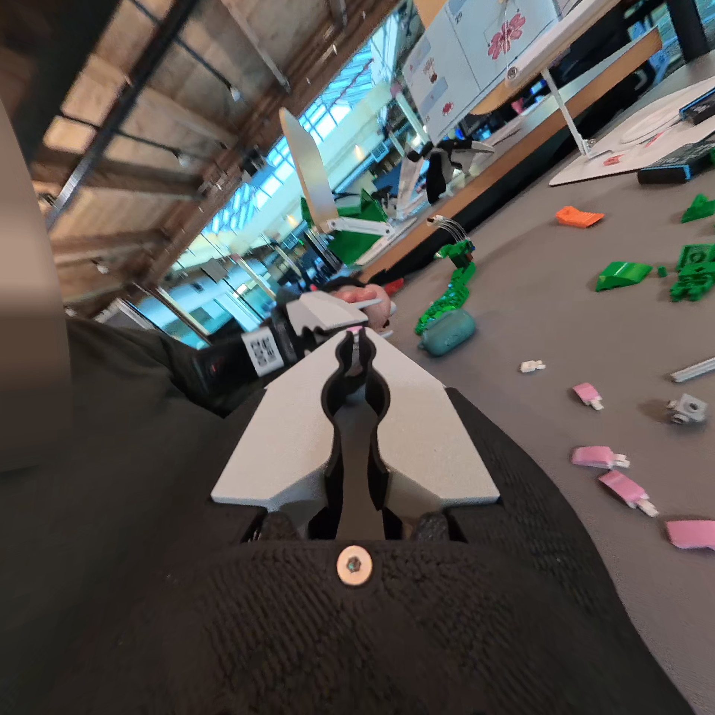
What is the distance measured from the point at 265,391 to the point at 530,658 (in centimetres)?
8.1

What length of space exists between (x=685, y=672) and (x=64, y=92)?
3.229 metres

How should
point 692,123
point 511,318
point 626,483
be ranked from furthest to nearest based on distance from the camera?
1. point 692,123
2. point 511,318
3. point 626,483

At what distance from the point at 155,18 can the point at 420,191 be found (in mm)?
3512

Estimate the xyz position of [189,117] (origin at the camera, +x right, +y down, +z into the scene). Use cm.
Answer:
(-218.5, -312.4, 389.9)

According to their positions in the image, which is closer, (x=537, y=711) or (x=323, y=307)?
(x=537, y=711)

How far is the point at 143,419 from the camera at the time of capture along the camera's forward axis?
293mm

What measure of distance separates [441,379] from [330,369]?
0.207 metres

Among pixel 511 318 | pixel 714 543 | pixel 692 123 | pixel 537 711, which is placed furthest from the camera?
pixel 692 123

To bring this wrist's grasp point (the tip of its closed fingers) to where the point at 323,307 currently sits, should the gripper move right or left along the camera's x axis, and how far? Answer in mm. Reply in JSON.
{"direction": "left", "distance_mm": 20}

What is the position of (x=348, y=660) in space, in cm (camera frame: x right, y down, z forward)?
(-0.1, 4.1, 4.1)

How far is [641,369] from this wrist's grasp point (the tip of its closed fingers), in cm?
16.0

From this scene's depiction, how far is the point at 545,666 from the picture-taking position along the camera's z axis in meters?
0.040

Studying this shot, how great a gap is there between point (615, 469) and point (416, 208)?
0.899 m

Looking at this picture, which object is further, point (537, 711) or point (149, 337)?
point (149, 337)

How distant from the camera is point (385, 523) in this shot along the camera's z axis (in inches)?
8.16

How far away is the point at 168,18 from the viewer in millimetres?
2539

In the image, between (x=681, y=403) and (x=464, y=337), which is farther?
(x=464, y=337)

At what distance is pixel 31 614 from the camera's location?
0.170m

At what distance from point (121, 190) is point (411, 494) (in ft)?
17.677

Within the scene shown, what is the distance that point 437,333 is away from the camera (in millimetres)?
315

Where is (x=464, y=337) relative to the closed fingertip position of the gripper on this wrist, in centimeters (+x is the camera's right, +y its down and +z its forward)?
(10.9, -0.6, 15.1)

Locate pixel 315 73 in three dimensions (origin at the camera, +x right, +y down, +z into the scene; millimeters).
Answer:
(-691, -4648, 4903)

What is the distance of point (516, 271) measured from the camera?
13.78 inches

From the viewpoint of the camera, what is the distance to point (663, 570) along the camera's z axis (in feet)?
0.352

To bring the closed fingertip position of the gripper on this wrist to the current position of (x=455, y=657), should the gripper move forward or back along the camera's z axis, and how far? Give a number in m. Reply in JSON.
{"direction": "back", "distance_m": 0.113}

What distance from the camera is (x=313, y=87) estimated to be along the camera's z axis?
16.340 feet
